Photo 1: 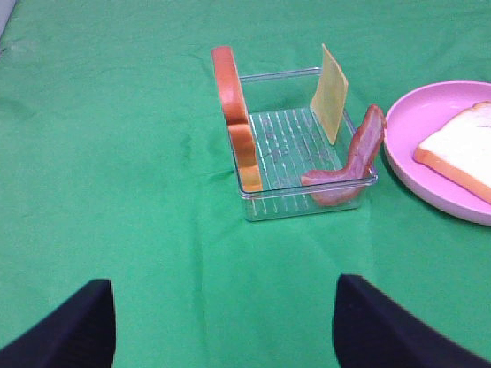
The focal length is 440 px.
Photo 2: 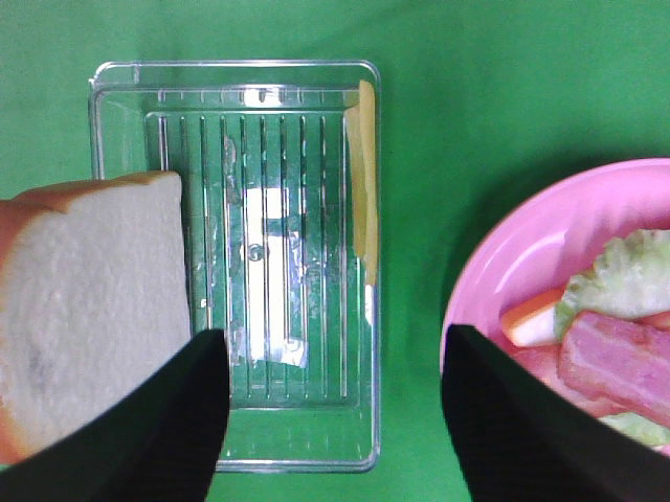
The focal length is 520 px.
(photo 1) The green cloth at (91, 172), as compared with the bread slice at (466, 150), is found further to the left in the image.
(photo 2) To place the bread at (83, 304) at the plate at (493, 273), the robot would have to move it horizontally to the right in the image.
